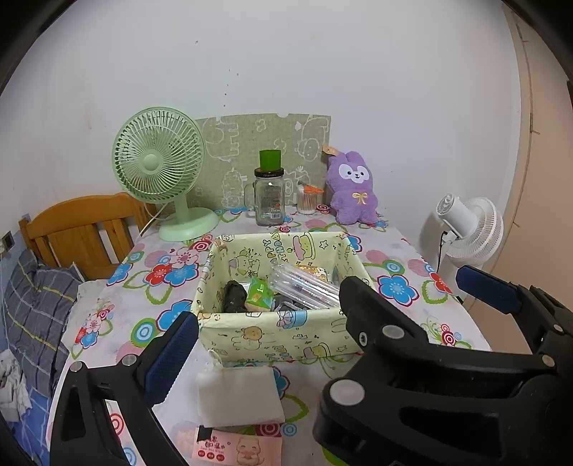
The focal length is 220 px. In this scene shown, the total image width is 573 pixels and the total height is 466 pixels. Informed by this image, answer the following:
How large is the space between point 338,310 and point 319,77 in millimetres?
612

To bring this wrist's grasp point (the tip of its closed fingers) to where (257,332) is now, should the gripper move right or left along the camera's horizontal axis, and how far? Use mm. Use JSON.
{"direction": "left", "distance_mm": 30}

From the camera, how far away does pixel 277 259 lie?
0.337 metres

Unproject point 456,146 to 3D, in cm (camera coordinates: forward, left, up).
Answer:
(60.9, -66.4, 41.2)

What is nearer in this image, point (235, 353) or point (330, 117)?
point (235, 353)

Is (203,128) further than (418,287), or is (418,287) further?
(203,128)

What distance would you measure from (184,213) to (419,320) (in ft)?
1.886

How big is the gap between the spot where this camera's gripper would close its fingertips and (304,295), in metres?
0.135

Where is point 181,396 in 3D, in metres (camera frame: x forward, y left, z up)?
(0.199, 0.130, -0.176)

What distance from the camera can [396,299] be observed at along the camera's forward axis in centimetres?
34.0

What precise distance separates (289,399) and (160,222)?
0.599 m

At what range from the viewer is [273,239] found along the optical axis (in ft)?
1.055

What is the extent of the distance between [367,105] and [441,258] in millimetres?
596

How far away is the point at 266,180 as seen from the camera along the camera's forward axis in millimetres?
494

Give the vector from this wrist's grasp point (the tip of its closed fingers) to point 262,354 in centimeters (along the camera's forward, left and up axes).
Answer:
(9.9, 3.0, -8.3)

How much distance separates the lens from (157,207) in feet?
2.035

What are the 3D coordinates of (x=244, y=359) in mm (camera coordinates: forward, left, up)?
(236, 53, -129)

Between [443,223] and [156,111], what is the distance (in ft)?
3.509

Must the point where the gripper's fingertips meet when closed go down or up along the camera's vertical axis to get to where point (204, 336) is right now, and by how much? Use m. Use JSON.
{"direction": "down", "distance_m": 0.052}

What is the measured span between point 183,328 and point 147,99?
0.691 meters

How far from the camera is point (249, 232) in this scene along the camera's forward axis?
0.538 meters

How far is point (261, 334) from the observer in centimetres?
20.4

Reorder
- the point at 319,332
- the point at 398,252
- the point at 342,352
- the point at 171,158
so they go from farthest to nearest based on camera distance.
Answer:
the point at 398,252
the point at 171,158
the point at 342,352
the point at 319,332

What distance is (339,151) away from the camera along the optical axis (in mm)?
597

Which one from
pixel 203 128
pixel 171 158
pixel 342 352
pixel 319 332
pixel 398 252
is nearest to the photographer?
pixel 319 332

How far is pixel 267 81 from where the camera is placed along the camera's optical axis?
18.56 inches

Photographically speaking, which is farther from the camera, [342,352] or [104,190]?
[104,190]
